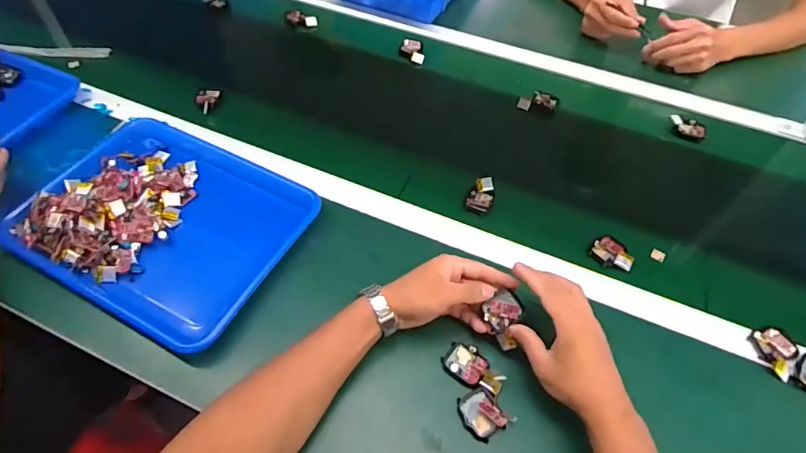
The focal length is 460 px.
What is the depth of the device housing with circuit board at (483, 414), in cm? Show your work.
Endpoints: (468, 392), (504, 429)
Real size: about 5.3 cm
Apparent size = sqrt((504 - 468)^2 + (429 - 392)^2) = 52 px
Distance from the camera = focal length * real size / apparent size = 460 * 5.3 / 52 = 46.9 cm
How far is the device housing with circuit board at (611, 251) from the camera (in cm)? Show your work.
Endpoints: (594, 241), (631, 268)
Real size: about 6.0 cm
Apparent size = sqrt((631 - 594)^2 + (268 - 241)^2) = 46 px
Distance from the camera = focal length * real size / apparent size = 460 * 6.0 / 46 = 60.0 cm
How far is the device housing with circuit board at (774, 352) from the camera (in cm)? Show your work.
Endpoints: (752, 332), (805, 386)
Real size: about 8.6 cm
Apparent size = sqrt((805 - 752)^2 + (386 - 332)^2) = 76 px
Distance from the camera = focal length * real size / apparent size = 460 * 8.6 / 76 = 52.1 cm
